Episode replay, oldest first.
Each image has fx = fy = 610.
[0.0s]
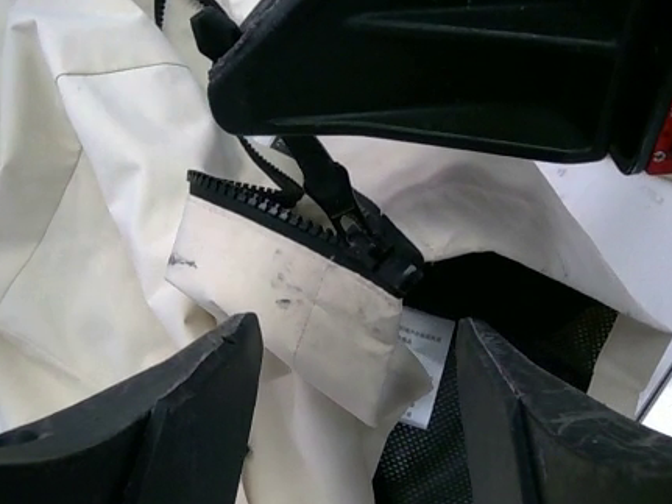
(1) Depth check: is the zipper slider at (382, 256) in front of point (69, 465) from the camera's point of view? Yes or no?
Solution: No.
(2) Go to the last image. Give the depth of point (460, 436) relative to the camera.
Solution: Around 11.7in.
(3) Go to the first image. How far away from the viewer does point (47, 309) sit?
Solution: Around 13.2in.
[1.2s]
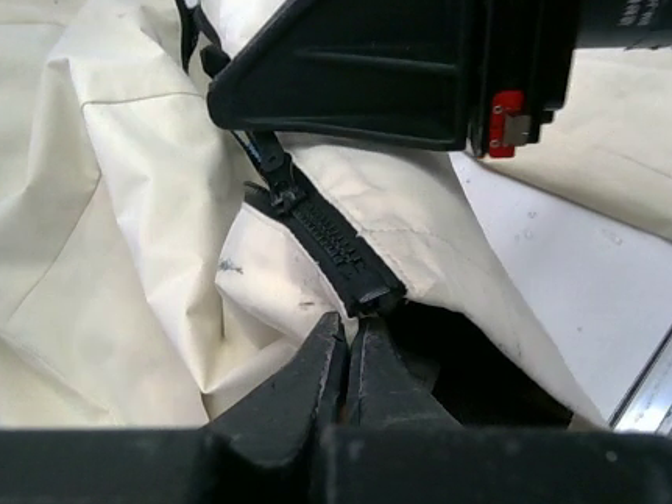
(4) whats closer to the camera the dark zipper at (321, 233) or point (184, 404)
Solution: The dark zipper at (321, 233).
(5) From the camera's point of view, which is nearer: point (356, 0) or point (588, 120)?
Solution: Point (356, 0).
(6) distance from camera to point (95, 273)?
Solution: Around 14.3in.
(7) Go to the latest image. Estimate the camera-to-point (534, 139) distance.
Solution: Around 6.4in.
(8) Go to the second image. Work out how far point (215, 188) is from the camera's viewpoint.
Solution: Around 11.3in.
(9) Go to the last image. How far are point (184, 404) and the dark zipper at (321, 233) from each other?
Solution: Around 8.6in.
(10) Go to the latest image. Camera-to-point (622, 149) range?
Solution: Around 15.2in.
